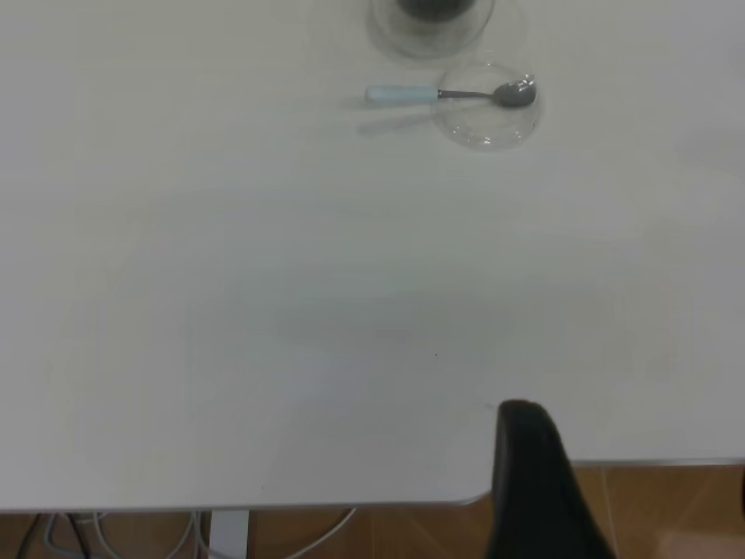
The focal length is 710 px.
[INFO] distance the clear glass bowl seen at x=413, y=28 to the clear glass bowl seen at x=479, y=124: 97 millimetres
